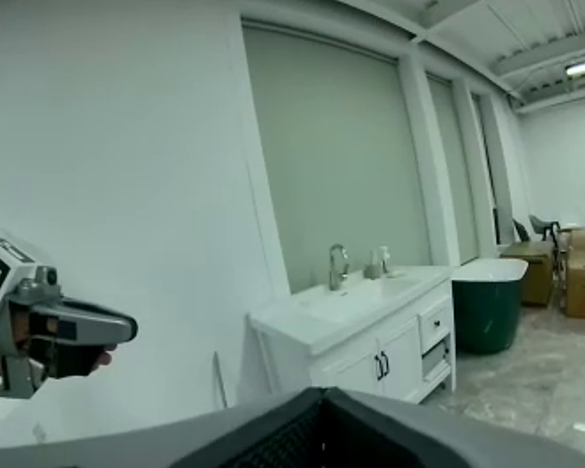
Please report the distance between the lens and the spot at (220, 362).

120.0cm

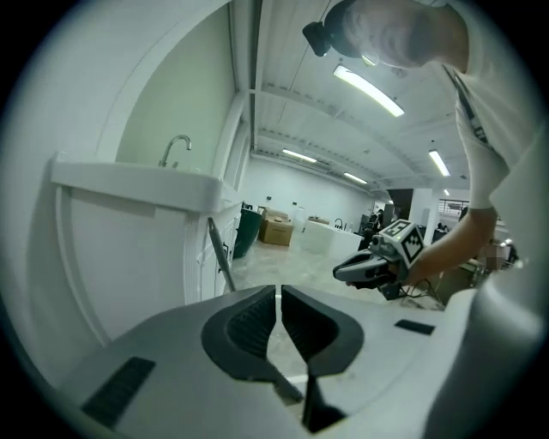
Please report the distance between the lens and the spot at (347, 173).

421.3cm

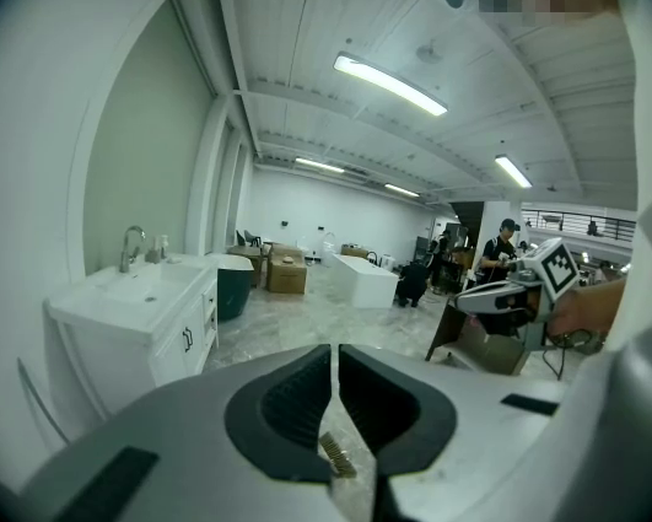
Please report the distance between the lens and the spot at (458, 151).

246.7cm

